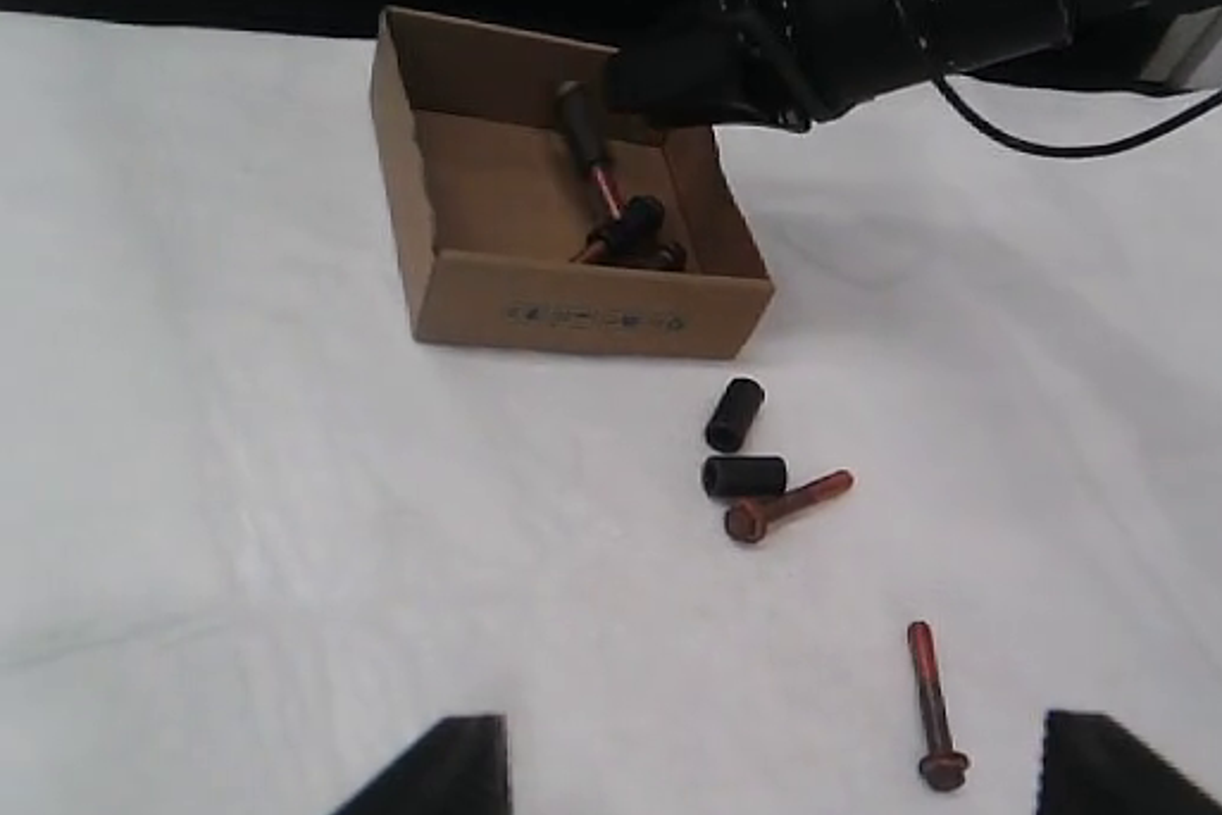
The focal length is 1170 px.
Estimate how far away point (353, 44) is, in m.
0.578
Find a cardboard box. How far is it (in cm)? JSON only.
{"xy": [572, 313], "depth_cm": 49.9}
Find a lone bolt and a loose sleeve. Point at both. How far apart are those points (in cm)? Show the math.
Lone bolt: pixel (927, 708), depth ≈ 48.1 cm
Loose sleeve: pixel (732, 411), depth ≈ 52.2 cm
Offset across the image ≈ 14.9 cm
Depth offset = 52.2 - 48.1 = 4.1 cm
Total distance = √(offset across the image² + depth offset²) = √(14.9² + 4.1²) = 15.5 cm
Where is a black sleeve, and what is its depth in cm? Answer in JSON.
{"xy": [596, 160], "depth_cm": 56.6}
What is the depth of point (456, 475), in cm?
46.4
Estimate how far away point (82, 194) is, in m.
0.468
